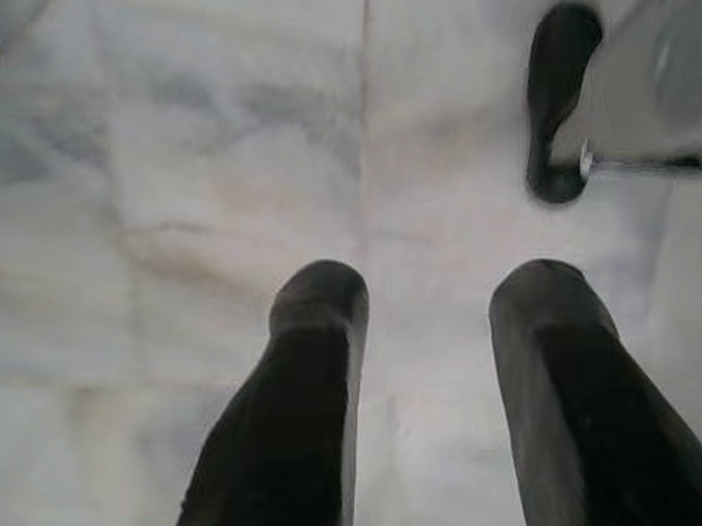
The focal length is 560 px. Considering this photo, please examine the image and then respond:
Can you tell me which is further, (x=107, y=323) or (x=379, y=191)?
(x=107, y=323)

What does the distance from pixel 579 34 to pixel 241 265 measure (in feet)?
1.343

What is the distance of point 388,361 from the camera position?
2.051ft

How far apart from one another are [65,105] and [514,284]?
64.4 centimetres

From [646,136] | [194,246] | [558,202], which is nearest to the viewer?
[646,136]

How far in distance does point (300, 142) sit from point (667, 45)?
0.397m

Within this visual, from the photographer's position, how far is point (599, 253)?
1.913 ft

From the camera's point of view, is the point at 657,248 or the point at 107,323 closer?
the point at 657,248

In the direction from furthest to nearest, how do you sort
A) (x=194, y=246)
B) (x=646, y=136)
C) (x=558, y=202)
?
(x=194, y=246)
(x=558, y=202)
(x=646, y=136)

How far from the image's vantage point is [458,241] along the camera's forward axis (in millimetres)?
575

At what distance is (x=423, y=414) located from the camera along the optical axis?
0.634 meters

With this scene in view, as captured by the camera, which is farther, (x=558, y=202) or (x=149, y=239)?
(x=149, y=239)

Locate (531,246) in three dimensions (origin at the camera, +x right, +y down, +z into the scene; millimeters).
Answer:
(184, -17, 561)

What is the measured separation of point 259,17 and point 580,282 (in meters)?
0.537

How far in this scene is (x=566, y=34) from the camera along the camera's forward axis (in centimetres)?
49.1

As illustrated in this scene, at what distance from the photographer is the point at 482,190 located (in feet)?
1.832

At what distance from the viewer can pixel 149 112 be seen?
1.973 ft

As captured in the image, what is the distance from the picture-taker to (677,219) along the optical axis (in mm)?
556

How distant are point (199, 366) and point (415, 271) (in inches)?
11.19

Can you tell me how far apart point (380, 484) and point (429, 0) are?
541mm

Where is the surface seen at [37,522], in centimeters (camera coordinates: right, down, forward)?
(-46.8, 38.7, 84.9)

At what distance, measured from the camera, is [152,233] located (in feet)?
2.099

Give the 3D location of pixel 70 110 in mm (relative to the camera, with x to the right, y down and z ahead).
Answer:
(-301, -164, 619)
